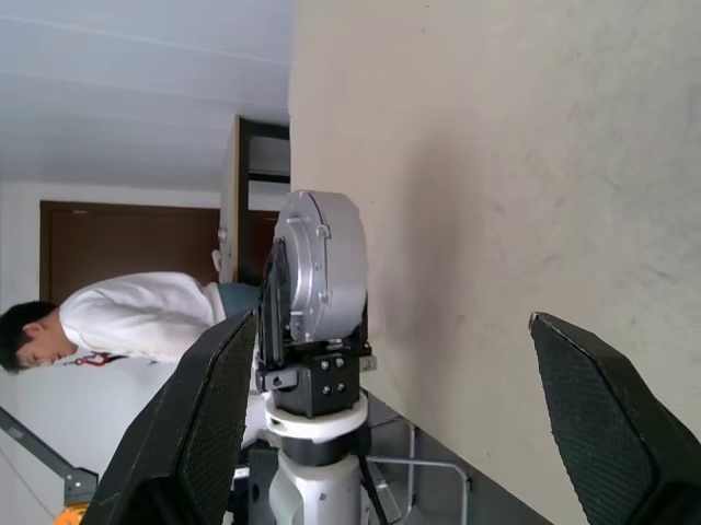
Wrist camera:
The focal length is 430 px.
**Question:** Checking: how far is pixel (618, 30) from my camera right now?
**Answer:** approx. 6.4 in

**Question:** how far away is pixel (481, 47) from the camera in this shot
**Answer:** approx. 9.3 in

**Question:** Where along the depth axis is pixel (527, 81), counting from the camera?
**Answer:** approx. 8.1 in

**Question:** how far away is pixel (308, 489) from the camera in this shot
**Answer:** approx. 9.3 in

